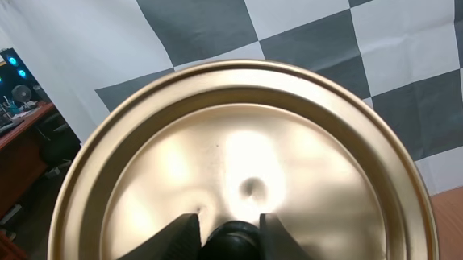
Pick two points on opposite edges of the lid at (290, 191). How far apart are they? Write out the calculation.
Actual size ≈ 16.5 cm
Edge pixels: (73, 162), (431, 211)
Size in pixels = √((431 − 73)² + (211 − 162)²) = 361 px
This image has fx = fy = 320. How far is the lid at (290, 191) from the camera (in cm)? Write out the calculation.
Distance = focal length × actual size / size in pixels = 320 × 16.5 / 361 = 14.6 cm
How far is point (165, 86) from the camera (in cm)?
15.5
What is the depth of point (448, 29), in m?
0.51
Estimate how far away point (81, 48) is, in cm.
50.8
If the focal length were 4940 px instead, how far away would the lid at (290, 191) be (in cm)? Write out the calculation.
Distance = focal length × actual size / size in pixels = 4940 × 16.5 / 361 = 225.8 cm
